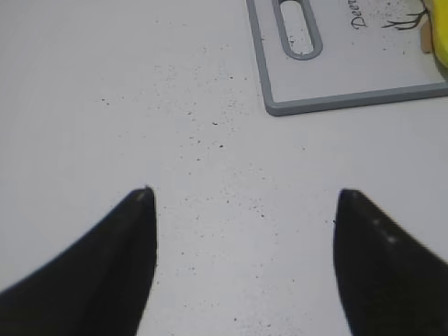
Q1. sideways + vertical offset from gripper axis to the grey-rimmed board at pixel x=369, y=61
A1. 12.4 centimetres to the right, 4.3 centimetres down.

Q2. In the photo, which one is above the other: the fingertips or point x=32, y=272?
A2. The fingertips.

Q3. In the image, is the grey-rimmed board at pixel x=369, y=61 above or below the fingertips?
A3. Above.

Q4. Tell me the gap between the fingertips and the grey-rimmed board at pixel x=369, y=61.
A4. 34.7 centimetres.

